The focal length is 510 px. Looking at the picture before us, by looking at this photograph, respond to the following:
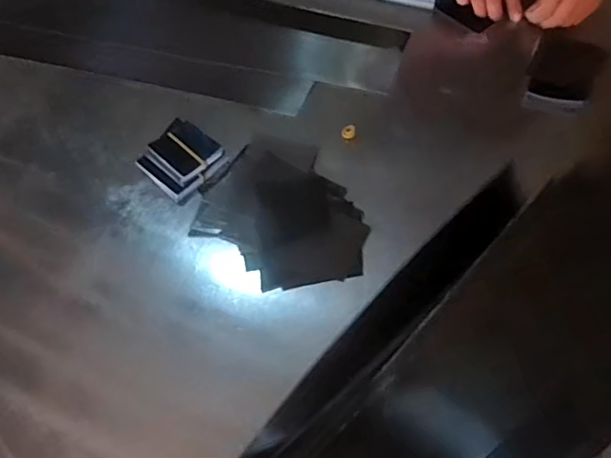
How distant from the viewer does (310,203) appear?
25.35 inches

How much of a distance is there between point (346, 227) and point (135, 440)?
0.330 meters

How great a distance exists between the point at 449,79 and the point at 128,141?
46.7 cm

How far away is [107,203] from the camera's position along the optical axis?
669 millimetres

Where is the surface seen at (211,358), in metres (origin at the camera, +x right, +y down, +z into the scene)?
(-0.102, 0.141, 0.555)

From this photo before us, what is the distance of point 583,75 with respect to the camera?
0.681 meters

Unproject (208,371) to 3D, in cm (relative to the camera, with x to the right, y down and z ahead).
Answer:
(-10.5, 15.4, 55.0)

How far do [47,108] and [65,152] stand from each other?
91 millimetres

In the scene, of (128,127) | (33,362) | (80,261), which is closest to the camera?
(33,362)

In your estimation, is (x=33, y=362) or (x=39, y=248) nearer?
(x=33, y=362)

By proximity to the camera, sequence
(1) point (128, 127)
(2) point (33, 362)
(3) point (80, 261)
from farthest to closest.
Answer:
(1) point (128, 127), (3) point (80, 261), (2) point (33, 362)

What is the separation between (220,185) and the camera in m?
0.667

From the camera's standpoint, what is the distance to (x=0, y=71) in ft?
2.568

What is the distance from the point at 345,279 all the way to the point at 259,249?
11.0cm

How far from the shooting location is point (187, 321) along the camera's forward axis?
22.73 inches

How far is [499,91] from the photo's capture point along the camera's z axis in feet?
2.348

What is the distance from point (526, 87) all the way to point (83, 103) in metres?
0.633

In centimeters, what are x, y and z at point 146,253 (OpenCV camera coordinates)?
(-19.6, 3.0, 63.0)

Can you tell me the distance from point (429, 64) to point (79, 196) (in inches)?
20.72

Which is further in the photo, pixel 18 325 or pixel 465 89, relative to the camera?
pixel 465 89

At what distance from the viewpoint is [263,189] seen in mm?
658

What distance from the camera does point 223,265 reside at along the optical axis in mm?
608
